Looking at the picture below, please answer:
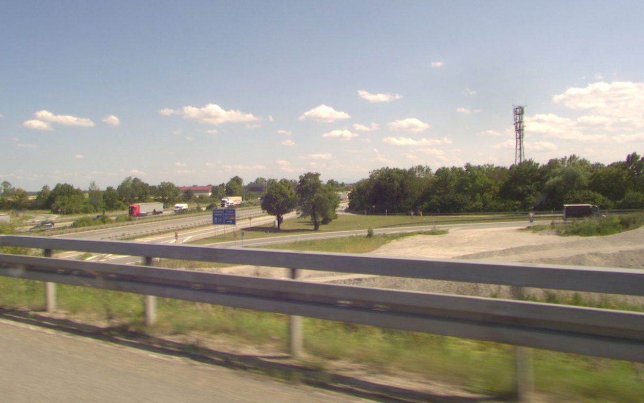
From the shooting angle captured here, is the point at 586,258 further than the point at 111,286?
Yes

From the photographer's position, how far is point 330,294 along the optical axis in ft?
120

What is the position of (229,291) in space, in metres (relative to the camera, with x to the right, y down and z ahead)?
(-6.52, 6.03, 34.31)

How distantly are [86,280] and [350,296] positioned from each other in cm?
3069

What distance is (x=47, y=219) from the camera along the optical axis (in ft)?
40.4

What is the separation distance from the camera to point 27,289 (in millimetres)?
7795

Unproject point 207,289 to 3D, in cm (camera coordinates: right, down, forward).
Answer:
(-806, 591, 3433)

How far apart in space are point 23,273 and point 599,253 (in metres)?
33.4

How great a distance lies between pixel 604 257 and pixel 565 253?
434cm

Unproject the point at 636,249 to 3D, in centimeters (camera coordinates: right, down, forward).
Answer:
(1867, 277, 3235)

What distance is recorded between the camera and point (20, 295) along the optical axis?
23.5 ft

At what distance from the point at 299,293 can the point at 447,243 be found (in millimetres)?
49099

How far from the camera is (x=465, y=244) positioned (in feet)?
266

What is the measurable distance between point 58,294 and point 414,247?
73.1 metres

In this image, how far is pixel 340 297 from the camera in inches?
1411

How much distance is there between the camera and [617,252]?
32459 mm

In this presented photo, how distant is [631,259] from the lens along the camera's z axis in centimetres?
3179

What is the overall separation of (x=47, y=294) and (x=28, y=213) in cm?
731

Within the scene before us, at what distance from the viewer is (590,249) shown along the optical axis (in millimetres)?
37298
